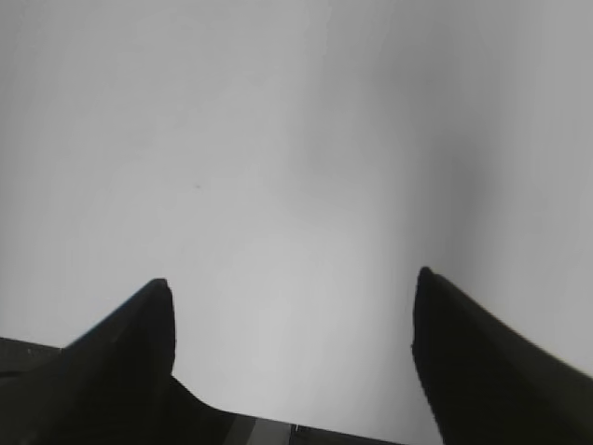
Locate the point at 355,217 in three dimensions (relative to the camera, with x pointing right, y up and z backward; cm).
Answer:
(4.3, 0.3, -32.9)

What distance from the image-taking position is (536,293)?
1.040 ft

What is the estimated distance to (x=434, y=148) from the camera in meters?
0.324

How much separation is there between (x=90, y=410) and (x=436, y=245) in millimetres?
282

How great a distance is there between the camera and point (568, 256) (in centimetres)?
31.5

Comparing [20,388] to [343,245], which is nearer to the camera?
[20,388]

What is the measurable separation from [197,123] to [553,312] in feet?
0.934

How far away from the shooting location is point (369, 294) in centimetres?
32.8

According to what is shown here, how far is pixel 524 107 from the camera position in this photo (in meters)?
0.318

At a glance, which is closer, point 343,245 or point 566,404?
point 566,404

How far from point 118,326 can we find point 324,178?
0.823 feet

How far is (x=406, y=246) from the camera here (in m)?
0.326

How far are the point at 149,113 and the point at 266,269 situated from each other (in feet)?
0.479

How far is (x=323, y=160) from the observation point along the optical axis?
33.1 centimetres

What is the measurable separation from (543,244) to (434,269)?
0.074 metres

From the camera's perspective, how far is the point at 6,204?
356 mm

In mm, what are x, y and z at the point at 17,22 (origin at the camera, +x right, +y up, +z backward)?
(-217, 155, -353)

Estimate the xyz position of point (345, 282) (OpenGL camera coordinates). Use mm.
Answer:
(35, -43, -330)

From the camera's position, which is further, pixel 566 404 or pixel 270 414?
pixel 270 414

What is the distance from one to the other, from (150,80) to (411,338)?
0.880 feet

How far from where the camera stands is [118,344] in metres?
0.087
